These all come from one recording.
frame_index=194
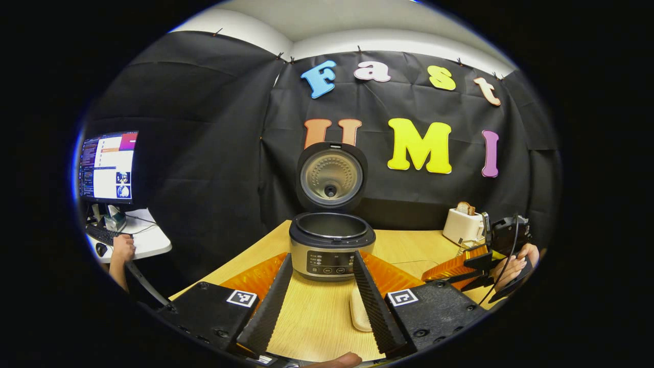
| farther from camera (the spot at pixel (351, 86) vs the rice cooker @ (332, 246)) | spot at pixel (351, 86) |
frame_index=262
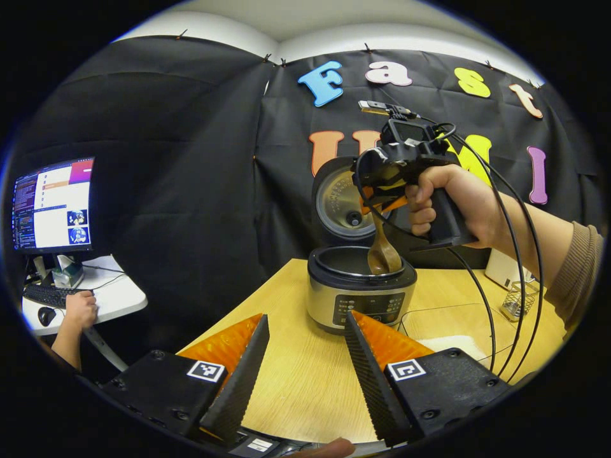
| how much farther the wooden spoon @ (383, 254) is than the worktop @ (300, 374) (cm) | 10.6 |
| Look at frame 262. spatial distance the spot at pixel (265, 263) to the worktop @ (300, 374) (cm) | 74.3 |
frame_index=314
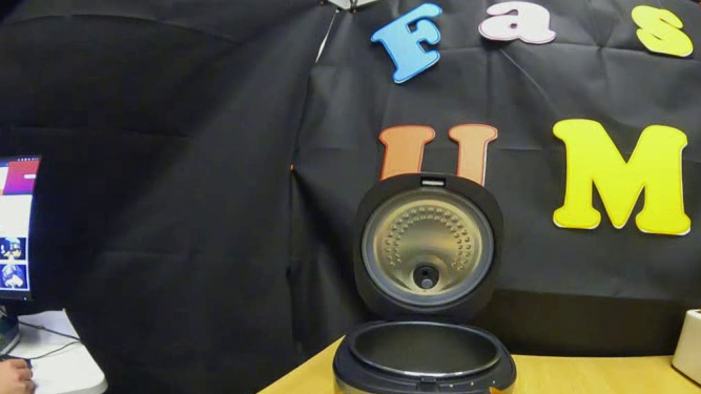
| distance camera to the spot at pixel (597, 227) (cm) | 56.7 |
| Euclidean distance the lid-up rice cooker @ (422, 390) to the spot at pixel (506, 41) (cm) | 94.6 |
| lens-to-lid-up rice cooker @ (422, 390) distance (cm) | 24.8 |
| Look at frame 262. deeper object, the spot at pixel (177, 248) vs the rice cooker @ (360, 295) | spot at pixel (177, 248) |
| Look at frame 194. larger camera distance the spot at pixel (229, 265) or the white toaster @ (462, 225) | white toaster @ (462, 225) |
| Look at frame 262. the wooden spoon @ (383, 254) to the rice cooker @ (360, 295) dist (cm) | 9.5 |
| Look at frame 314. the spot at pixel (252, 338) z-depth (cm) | 83.0 |
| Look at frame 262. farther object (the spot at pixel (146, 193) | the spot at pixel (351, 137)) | spot at pixel (351, 137) |
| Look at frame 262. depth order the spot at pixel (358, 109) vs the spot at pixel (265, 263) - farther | spot at pixel (265, 263) |
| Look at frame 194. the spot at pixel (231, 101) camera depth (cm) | 66.6 |
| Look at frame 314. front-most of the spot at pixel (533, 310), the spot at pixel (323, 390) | spot at pixel (323, 390) |
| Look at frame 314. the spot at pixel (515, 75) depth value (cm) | 73.6 |
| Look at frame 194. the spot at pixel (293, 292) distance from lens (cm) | 27.8 |
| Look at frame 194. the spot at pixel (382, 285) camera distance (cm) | 8.4 |
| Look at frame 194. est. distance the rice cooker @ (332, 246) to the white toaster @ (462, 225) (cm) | 59.2 |
